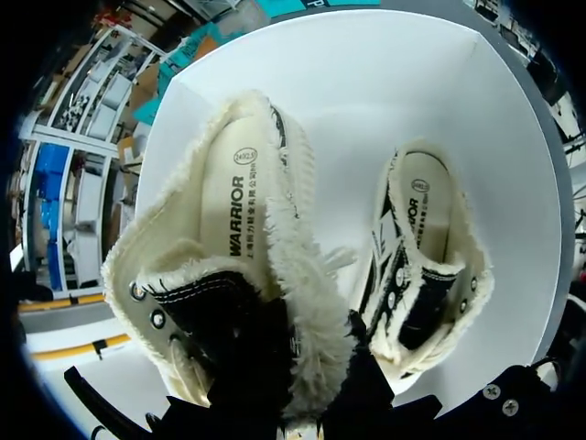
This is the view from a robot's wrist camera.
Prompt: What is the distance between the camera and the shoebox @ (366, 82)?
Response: It's about 154 mm away.

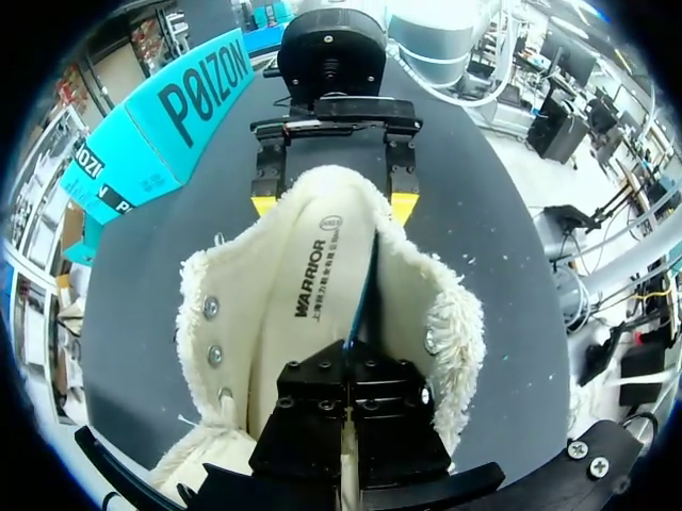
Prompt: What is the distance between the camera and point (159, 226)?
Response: It's about 205 mm away.

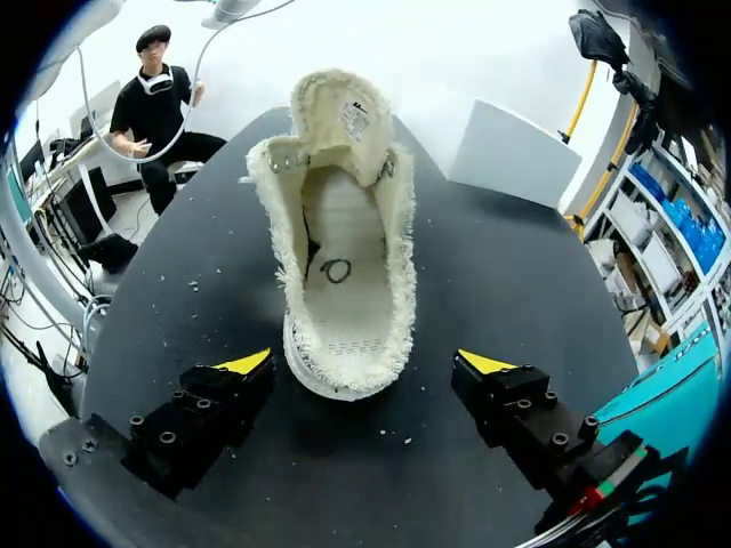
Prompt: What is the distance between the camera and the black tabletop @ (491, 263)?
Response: It's about 234 mm away.

